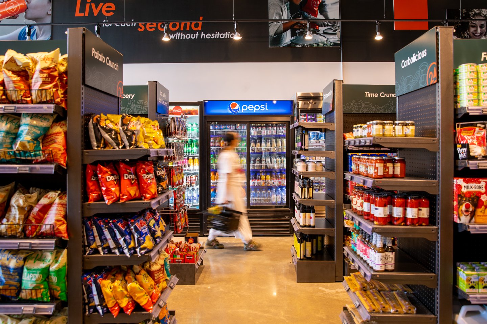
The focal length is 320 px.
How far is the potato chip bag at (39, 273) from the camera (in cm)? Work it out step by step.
Endpoints: (41, 250), (35, 300)
Physical size ≈ 35.1 cm
Apparent size = √((41 - 35)² + (300 - 250)²) = 50 px
Distance from the camera = focal length × physical size / apparent size = 320 × 35.1 / 50 = 224.6 cm
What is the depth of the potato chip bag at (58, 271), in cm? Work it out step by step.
Endpoints: (58, 249), (58, 299)
Physical size ≈ 35.6 cm
Apparent size = 299 - 249 = 50 px
Distance from the camera = focal length × physical size / apparent size = 320 × 35.6 / 50 = 227.8 cm
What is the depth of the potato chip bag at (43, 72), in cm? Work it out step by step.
Endpoints: (43, 52), (49, 103)
Physical size ≈ 36.5 cm
Apparent size = √((49 - 43)² + (103 - 52)²) = 51 px
Distance from the camera = focal length × physical size / apparent size = 320 × 36.5 / 51 = 229.0 cm
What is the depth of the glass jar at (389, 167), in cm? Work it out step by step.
Endpoints: (388, 156), (388, 177)
Physical size ≈ 16.8 cm
Apparent size = 177 - 156 = 21 px
Distance from the camera = focal length × physical size / apparent size = 320 × 16.8 / 21 = 256.0 cm
